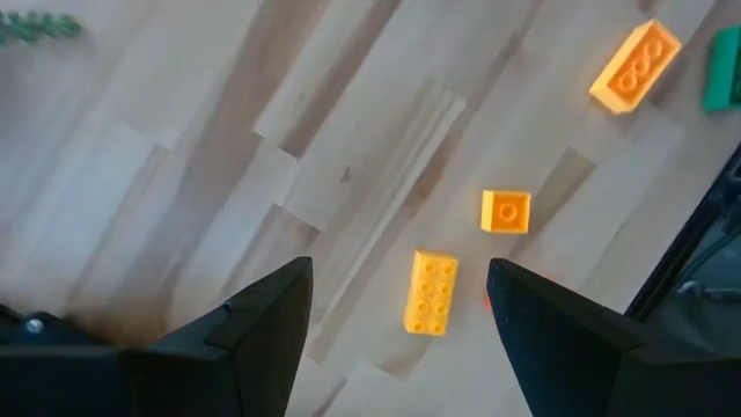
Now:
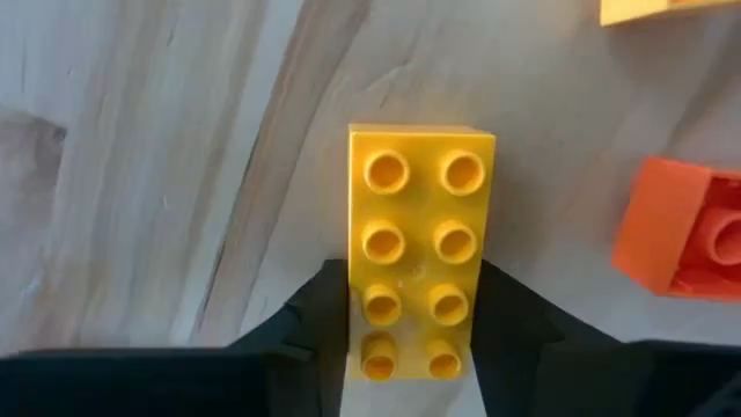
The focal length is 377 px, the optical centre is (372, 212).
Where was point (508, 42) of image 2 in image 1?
[458, 221]
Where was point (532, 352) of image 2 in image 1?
on the gripper
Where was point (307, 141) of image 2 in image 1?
[395, 240]
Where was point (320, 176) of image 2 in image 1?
[396, 251]
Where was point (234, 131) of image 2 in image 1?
[374, 233]
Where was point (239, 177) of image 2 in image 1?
[371, 247]
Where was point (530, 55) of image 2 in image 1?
[465, 225]
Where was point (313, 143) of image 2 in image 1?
[396, 240]
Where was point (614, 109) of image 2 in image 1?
[489, 245]
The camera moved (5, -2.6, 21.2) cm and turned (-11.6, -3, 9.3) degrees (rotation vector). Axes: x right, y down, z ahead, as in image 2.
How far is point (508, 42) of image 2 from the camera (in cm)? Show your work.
In image 1: (458, 221)
Lens distortion: small
Corrected for the turn = (458, 221) rotated by (11.6, 3, -9.3) degrees = (475, 128)
Disparity in y = 128 - 42 = 86 px
Pixels from centre = 128 - 212 = -84 px
Depth = (focal length * move down - pixels from centre * move ahead) / disparity = (377 * (-2.6) - (-84) * 21.2) / 86 = (-980.2 - (-1780.8)) / 86 = 800.6 / 86 = 9.3 cm
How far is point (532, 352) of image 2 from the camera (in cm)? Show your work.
In image 1: it moves with the camera, so can't triangulate
Depth: about 6.6 cm
